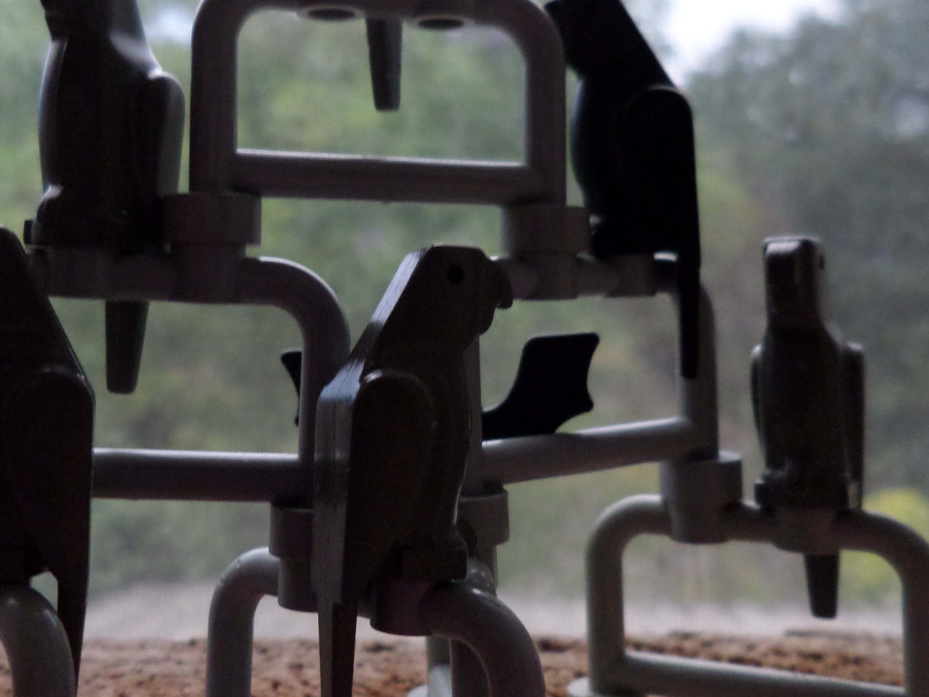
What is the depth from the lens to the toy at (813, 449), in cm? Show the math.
Edges: (813, 237), (813, 615)
Actual size across the line of sight ≈ 2.9 cm
Size in pixels = 615 - 237 = 378 px
Focal length ≈ 1150 px
Distance = focal length · actual size / size in pixels = 1150 · 2.9 / 378 = 8.8 cm
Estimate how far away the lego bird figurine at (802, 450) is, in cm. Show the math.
Edges: (811, 239), (811, 609)
Actual size across the line of sight ≈ 2.8 cm
Size in pixels = 609 - 239 = 370 px
Distance = focal length · actual size / size in pixels = 1150 · 2.8 / 370 = 8.7 cm
